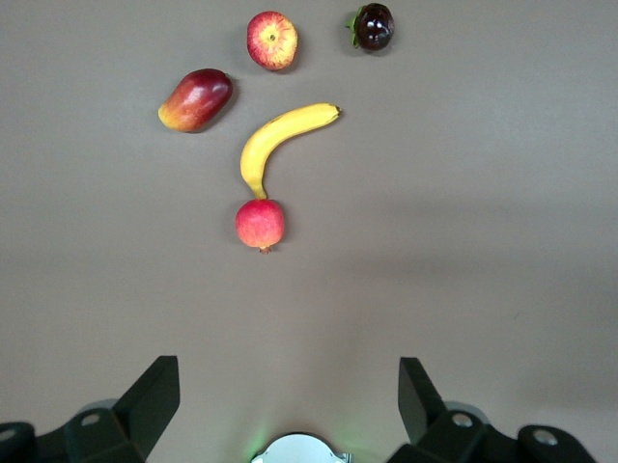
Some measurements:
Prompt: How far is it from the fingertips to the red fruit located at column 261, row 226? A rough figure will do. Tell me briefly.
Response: approx 0.42 m

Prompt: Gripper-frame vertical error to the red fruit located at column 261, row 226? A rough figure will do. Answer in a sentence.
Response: The gripper should go 0.04 m up.

